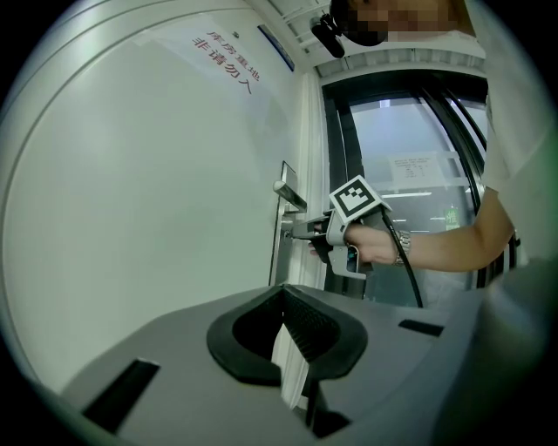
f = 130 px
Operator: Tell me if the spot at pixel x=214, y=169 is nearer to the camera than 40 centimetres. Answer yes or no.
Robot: Yes.
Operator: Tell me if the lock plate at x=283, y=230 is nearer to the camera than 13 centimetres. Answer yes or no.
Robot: No.
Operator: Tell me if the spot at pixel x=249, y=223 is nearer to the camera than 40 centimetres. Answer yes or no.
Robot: Yes.
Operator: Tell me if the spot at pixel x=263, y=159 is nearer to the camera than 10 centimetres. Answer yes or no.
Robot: No.
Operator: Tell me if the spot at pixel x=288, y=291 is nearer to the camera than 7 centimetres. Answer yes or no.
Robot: No.
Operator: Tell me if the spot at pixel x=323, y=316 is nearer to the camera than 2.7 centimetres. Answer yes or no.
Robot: No.
